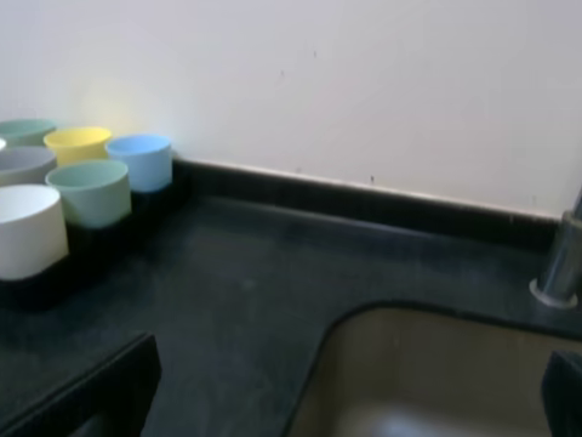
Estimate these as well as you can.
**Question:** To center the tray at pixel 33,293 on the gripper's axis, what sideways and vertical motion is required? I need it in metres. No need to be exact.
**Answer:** Aligning the claw with the tray at pixel 33,293 in the gripper frame takes 0.29 metres to the left and 0.15 metres down.

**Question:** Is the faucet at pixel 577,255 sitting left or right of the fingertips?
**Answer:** Right, I think.

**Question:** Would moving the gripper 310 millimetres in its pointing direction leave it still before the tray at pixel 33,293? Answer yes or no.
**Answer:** No

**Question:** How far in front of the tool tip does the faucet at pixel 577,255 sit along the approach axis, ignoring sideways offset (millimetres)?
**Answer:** Estimated 264 millimetres.

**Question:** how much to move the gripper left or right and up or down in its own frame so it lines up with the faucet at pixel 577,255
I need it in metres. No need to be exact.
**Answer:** It's 0.22 metres to the right and 0.14 metres down in the gripper's frame.

